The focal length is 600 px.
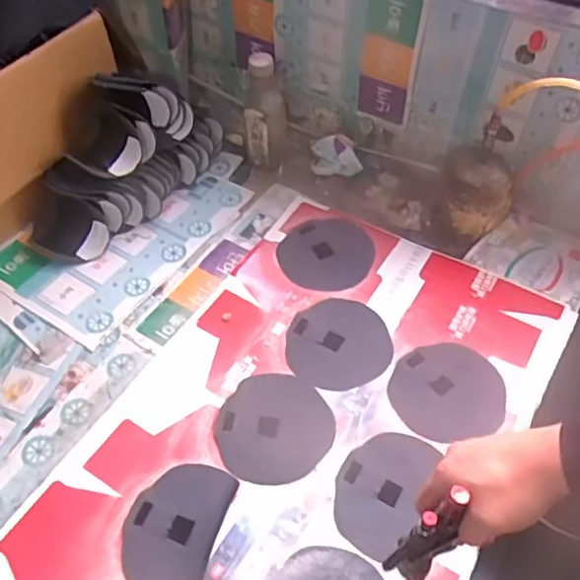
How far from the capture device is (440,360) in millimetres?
829

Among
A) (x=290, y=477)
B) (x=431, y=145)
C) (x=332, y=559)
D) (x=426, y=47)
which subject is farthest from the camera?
(x=431, y=145)

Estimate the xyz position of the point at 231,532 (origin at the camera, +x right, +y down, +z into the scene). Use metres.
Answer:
(-0.067, 0.275, 0.688)

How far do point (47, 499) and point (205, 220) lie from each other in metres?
0.51

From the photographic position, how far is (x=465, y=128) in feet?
3.31

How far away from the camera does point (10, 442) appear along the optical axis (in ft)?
2.54

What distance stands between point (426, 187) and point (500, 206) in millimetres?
157

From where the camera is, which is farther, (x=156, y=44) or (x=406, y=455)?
(x=156, y=44)

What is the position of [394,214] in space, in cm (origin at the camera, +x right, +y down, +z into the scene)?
(17.8, -12.9, 103.5)

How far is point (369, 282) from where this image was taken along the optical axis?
927 millimetres

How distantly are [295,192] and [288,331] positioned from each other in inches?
12.70

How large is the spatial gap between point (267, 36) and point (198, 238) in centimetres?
41.2

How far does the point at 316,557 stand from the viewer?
66.5 cm

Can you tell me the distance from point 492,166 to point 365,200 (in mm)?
229

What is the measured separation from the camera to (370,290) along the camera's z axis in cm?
91.8

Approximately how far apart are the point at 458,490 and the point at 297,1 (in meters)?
0.86

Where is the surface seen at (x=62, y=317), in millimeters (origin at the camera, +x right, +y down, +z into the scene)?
(-339, 40, 901)

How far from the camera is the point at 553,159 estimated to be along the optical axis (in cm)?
94.1

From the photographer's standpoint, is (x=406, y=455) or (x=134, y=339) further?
(x=134, y=339)

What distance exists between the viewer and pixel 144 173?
0.99 m

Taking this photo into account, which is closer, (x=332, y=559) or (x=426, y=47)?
(x=332, y=559)

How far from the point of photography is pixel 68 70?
0.95 metres

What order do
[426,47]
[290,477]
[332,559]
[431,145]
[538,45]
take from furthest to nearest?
[431,145], [426,47], [538,45], [290,477], [332,559]
